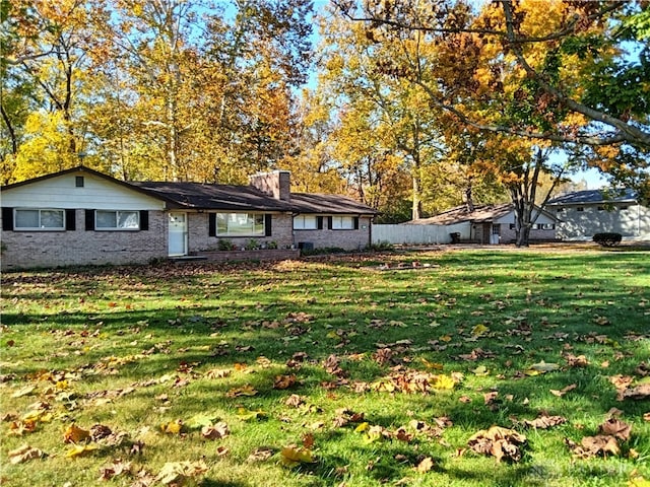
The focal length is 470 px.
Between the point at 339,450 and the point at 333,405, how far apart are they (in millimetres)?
755

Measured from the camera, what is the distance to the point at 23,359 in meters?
5.13

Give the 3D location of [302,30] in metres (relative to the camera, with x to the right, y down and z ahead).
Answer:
(-1.23, -11.41, 25.45)

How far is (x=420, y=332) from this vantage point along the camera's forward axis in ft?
20.2

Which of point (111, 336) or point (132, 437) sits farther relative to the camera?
point (111, 336)

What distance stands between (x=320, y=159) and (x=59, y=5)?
2486cm

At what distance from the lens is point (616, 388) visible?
3840 millimetres

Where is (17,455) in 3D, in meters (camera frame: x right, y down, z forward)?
(-1.90, 1.31, 2.94)

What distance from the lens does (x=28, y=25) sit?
33.7 feet

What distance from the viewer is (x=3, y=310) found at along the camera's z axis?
8.25 meters

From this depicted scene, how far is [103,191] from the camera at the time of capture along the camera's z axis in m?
19.0

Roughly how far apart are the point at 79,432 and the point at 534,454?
9.56 ft

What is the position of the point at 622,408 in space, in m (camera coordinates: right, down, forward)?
(2.14, 1.19, 3.42)

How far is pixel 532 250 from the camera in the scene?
93.6 ft

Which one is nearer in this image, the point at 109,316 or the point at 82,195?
the point at 109,316

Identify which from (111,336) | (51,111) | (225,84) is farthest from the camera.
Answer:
(51,111)

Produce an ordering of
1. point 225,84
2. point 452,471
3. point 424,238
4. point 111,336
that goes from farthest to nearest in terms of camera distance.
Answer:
1. point 424,238
2. point 225,84
3. point 111,336
4. point 452,471

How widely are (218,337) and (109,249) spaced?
14947 mm

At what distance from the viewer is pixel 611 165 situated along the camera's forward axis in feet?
81.3

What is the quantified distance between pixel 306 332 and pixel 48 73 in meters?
31.5

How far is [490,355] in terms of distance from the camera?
4.97 m

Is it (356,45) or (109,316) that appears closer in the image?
(109,316)

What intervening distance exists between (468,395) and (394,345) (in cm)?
168
